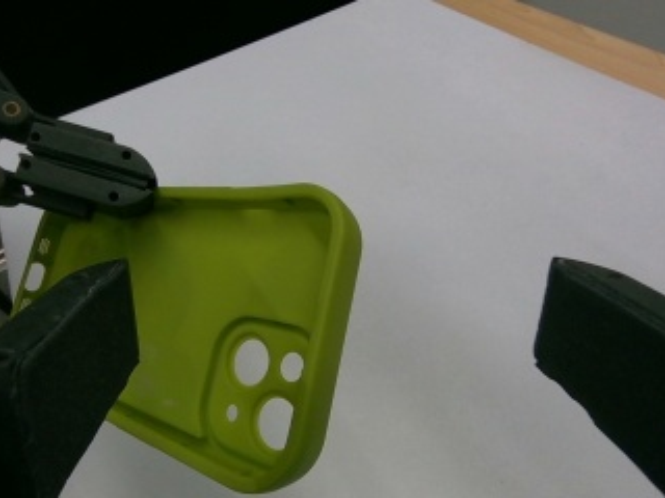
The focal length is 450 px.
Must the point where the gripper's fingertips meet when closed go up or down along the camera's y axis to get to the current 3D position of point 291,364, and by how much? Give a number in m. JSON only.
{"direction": "down", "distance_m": 0.025}

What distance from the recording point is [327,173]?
0.353 meters

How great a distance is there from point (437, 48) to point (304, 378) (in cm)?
43.7

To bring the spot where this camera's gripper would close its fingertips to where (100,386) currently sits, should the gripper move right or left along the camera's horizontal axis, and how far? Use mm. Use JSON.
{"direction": "left", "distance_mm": 40}

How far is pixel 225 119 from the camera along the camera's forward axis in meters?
0.413

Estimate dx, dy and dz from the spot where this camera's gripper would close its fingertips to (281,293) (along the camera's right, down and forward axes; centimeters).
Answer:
(-1.3, 0.6, 0.9)

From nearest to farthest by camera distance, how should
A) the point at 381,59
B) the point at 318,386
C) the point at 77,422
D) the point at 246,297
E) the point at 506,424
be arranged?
the point at 77,422
the point at 318,386
the point at 246,297
the point at 506,424
the point at 381,59

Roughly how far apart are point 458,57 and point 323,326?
0.412 metres

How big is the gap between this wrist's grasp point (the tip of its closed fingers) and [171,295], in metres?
0.060

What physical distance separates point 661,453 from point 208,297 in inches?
4.25

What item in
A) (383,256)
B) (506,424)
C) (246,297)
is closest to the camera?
(246,297)

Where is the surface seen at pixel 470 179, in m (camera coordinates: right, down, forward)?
(0.099, -0.050, 0.336)

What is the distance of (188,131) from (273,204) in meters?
0.317

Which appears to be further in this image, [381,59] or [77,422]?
[381,59]

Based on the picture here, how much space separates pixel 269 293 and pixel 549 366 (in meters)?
0.069

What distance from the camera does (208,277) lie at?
13.6 centimetres

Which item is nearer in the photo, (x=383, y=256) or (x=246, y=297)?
(x=246, y=297)

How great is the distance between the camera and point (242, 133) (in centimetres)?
39.6

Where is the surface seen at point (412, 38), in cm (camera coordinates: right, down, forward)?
(8.2, -22.0, 47.8)

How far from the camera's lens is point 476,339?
0.255 m

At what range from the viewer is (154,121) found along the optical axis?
0.421 meters

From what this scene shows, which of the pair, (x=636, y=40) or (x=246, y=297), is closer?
(x=246, y=297)

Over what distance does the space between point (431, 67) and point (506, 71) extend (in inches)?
2.61

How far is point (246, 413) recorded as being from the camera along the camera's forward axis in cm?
11.9

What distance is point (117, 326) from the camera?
8.3 centimetres

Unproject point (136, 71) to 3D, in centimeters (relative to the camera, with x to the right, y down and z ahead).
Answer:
(-40.2, -36.3, 88.8)

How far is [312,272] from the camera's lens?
11.8 centimetres
